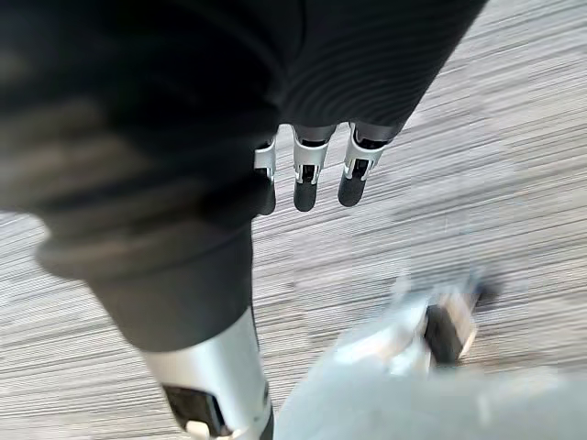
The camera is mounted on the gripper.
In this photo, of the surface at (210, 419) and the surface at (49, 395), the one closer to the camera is the surface at (210, 419).
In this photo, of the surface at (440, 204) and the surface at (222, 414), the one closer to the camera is the surface at (222, 414).
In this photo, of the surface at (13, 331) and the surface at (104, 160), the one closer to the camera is the surface at (104, 160).
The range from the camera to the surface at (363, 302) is 0.541 m.
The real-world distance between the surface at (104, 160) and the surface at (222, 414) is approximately 0.063 m.
